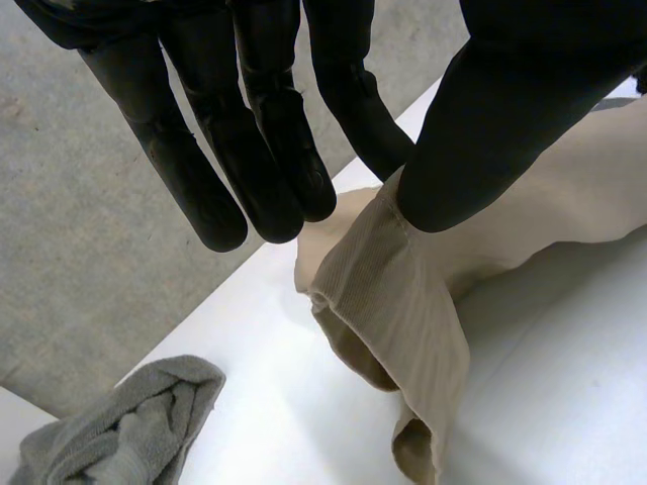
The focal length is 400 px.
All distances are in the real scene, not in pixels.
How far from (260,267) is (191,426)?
0.298 m

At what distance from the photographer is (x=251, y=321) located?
0.568 metres

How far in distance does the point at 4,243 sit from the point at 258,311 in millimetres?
397

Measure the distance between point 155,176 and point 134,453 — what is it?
0.432 meters

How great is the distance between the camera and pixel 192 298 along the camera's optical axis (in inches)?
29.06

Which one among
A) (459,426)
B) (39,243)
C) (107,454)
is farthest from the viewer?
(39,243)

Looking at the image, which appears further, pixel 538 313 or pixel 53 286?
pixel 53 286

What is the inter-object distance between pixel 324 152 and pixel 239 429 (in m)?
0.546

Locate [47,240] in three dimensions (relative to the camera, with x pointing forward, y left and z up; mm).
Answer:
(615, 434, 8)

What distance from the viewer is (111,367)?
0.708 metres

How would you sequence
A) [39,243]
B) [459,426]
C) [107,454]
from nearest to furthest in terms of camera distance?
[459,426] < [107,454] < [39,243]

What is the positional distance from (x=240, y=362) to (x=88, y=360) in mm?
358

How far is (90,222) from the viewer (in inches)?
25.06

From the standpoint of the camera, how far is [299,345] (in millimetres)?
459

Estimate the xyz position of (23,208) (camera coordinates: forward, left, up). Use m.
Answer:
(0.590, 0.452, 0.056)

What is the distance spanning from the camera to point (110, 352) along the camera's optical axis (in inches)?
27.57

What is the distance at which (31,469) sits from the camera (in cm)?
49.9

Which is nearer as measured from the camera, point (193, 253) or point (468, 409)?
point (468, 409)

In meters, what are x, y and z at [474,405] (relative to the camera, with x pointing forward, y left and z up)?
(0.283, -0.108, -0.115)

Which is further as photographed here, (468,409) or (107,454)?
(107,454)

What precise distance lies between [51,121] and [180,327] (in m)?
0.386

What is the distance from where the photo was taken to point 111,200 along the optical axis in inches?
25.27

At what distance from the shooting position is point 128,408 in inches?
17.87
